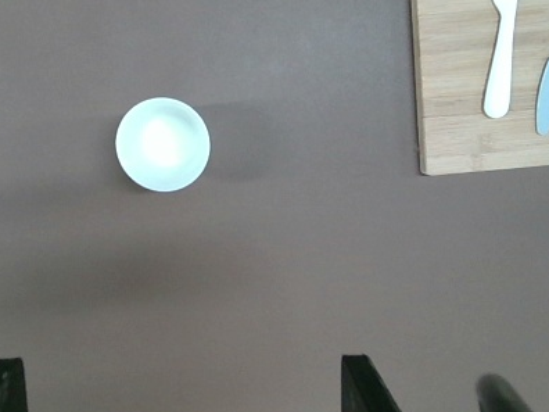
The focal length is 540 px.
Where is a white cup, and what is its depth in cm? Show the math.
Pixel: (164, 146)
Edges: (115, 144), (210, 144)
Size in the image = 210 - 115 = 95 px
Real size ≈ 7.7 cm
Depth = focal length × real size / size in the image = 540 × 7.7 / 95 = 43.8 cm
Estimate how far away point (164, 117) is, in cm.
44.9
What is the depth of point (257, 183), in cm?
51.8
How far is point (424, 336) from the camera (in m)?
0.533
